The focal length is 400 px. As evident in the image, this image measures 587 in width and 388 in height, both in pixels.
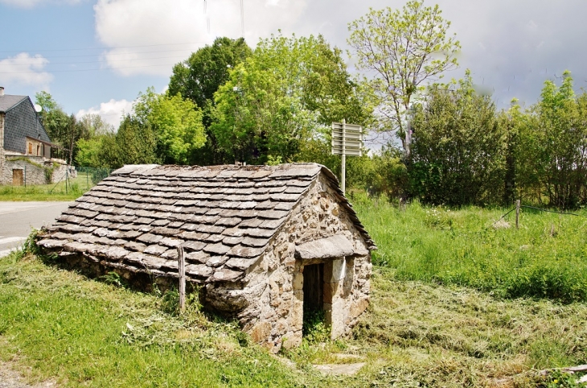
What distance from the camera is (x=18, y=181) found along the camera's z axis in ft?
105

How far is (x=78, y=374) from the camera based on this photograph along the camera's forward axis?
13.4 feet

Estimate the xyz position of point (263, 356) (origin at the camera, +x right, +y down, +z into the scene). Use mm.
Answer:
(-369, 1983, 4883)

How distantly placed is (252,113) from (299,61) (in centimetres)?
482

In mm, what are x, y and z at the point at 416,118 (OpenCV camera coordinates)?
(6008, -3659, 19422)

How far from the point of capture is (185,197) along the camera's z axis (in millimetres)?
7469

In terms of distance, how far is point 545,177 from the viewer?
1777 centimetres

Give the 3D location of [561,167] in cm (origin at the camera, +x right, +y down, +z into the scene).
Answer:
(1162, -113, 1730)

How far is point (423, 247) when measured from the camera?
1069 cm

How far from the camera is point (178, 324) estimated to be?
5.05 meters

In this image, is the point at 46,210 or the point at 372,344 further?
the point at 46,210

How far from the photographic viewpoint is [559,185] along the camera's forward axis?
18.0 metres

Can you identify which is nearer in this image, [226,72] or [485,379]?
[485,379]

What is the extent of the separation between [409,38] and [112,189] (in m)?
18.2

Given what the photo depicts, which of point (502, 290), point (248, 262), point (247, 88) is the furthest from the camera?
point (247, 88)

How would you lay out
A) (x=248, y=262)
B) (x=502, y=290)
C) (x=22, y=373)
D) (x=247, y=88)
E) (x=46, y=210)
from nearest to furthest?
(x=22, y=373)
(x=248, y=262)
(x=502, y=290)
(x=46, y=210)
(x=247, y=88)

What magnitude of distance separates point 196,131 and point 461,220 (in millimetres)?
28059

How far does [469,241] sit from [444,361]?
21.7 feet

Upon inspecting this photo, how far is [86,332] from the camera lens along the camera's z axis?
4.87 m

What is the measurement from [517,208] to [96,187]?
11.1 metres

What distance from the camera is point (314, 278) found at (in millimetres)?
7777

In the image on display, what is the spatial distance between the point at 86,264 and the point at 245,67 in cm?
2557

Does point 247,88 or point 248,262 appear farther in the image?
point 247,88
